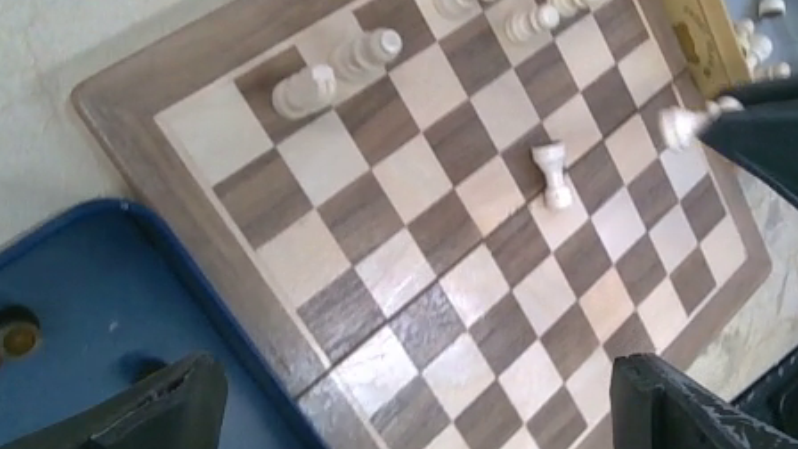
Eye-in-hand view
Prompt: For alignment with the dark blue tray at x=102, y=269, what lateral step should the arm take?
Response: 13.1 centimeters to the left.

Prompt: Is 10 centimeters more than the distance from the fingertips to the chessboard at x=442, y=303?
Response: No.

Prompt: Going 7 centimeters along the direction the fingers point: short of the dark blue tray at x=102, y=269 still?
Response: Yes.

